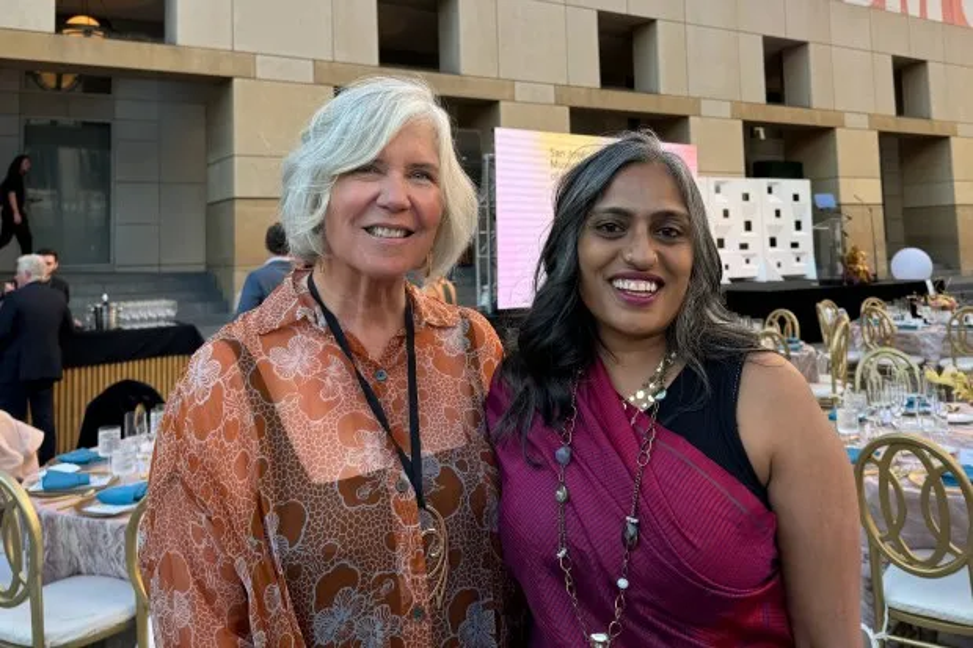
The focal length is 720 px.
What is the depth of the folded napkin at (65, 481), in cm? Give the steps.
Opposite edges: (40, 481), (90, 481)
Real size ~ 22.7 cm
Size in the image = 90 - 40 = 50 px
Distance = focal length * real size / size in the image = 720 * 22.7 / 50 = 326.9 cm
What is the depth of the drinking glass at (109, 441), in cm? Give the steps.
Opposite edges: (108, 426), (108, 456)
Real size ~ 15.9 cm
Size in the image = 456 - 426 = 30 px
Distance = focal length * real size / size in the image = 720 * 15.9 / 30 = 381.6 cm
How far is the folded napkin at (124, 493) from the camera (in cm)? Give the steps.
Opposite edges: (96, 498), (147, 489)
Real size ~ 22.2 cm
Size in the image = sqrt((147 - 96)**2 + (498 - 489)**2) = 52 px
Distance = focal length * real size / size in the image = 720 * 22.2 / 52 = 307.4 cm
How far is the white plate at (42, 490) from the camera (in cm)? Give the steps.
Opposite edges: (27, 489), (111, 480)
Real size ~ 39.8 cm
Size in the image = sqrt((111 - 27)**2 + (489 - 480)**2) = 84 px
Distance = focal length * real size / size in the image = 720 * 39.8 / 84 = 341.1 cm
